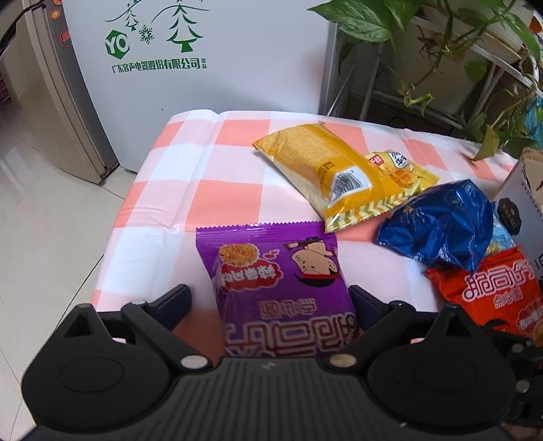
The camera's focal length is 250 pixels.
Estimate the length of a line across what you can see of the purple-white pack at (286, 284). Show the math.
Physical size ≈ 6.8 cm
Edges: (217, 303), (340, 271)
Size in pixels = √((340 − 217)² + (303 − 271)²) = 127 px
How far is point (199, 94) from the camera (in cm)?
32.5
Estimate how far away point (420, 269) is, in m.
0.16
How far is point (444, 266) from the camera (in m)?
0.15
